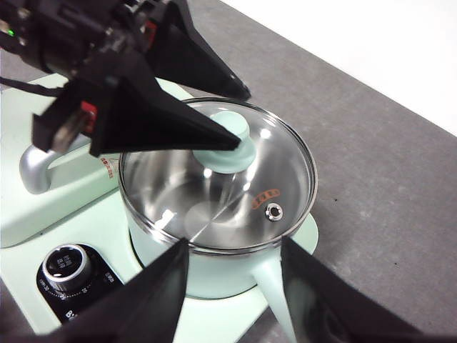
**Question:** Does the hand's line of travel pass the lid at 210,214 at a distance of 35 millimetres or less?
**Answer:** nope

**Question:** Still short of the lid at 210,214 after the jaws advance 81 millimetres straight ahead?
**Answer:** yep

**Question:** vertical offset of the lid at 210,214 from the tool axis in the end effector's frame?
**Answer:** down by 80 millimetres

